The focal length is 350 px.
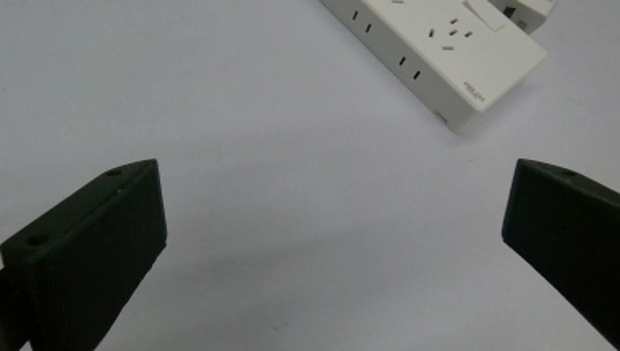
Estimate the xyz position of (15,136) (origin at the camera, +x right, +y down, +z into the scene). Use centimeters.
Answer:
(-13.7, -1.8, 16.1)

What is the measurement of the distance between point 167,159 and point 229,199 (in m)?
0.037

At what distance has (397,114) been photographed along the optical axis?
214 millimetres

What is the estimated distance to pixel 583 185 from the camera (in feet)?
0.250

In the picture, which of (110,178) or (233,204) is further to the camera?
(233,204)

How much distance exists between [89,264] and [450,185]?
181 millimetres

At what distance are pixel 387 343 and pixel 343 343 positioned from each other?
2.0 cm

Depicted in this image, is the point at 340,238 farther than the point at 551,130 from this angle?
No

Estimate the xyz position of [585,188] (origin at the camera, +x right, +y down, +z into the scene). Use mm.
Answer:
(58, 3, 74)

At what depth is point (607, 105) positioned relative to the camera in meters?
0.258

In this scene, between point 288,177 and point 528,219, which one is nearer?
point 528,219

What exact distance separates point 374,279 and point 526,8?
0.218 m

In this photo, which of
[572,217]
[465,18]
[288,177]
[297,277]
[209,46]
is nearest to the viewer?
[572,217]

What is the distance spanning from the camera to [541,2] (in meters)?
0.239

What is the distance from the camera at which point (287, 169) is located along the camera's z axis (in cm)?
18.3

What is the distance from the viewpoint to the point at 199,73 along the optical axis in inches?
7.74

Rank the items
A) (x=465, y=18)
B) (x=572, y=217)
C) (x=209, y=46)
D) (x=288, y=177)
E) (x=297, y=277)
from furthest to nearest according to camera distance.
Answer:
1. (x=465, y=18)
2. (x=209, y=46)
3. (x=288, y=177)
4. (x=297, y=277)
5. (x=572, y=217)

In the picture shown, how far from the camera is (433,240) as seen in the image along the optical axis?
0.183m

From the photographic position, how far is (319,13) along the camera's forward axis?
0.778ft

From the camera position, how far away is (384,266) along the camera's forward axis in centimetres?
17.2

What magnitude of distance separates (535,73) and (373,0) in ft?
0.451

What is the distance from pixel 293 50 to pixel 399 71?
0.223 ft

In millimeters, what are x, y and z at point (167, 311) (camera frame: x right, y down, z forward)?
(-59, 56, 145)
